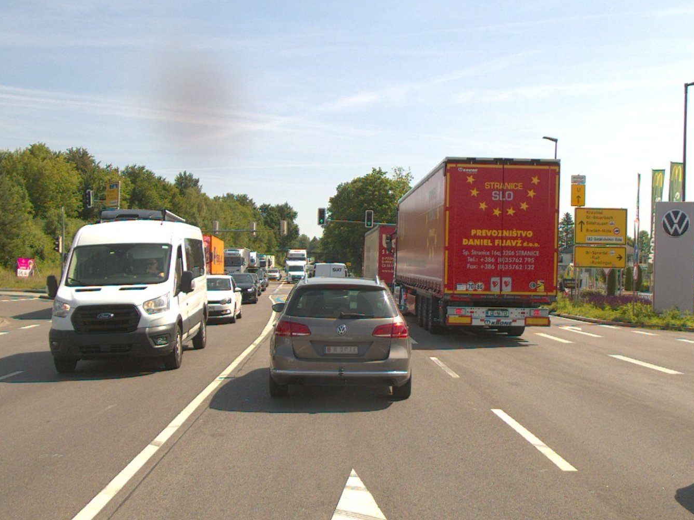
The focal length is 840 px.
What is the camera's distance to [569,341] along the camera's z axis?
19.5 m

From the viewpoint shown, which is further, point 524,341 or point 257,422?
point 524,341

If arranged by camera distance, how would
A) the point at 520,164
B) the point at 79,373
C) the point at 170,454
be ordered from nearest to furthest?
the point at 170,454, the point at 79,373, the point at 520,164

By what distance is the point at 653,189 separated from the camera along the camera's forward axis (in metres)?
58.0

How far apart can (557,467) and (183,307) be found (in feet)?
29.0

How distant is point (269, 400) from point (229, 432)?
6.27ft

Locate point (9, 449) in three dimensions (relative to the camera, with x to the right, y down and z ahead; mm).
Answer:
(-3006, 1611, 7493)

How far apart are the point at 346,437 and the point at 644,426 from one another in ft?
10.2

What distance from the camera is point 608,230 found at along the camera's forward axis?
35.8 metres

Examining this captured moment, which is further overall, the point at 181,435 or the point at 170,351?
the point at 170,351

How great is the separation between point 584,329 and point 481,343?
6.93 metres

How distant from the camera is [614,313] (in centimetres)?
2873

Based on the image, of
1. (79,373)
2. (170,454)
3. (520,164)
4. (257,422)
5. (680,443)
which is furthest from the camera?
(520,164)

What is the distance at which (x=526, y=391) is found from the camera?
11.1 meters

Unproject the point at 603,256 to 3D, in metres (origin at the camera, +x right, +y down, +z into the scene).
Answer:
(10.89, -0.16, 35.77)

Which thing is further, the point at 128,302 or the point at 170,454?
the point at 128,302

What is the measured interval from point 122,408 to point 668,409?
248 inches

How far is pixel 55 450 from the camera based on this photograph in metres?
7.33

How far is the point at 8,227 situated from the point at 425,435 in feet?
224

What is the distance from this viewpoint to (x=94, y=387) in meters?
11.7

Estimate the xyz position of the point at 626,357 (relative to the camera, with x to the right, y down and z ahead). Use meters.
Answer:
(5.24, 1.75, 15.76)

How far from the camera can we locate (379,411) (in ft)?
30.6

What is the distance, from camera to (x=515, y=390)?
11201 mm
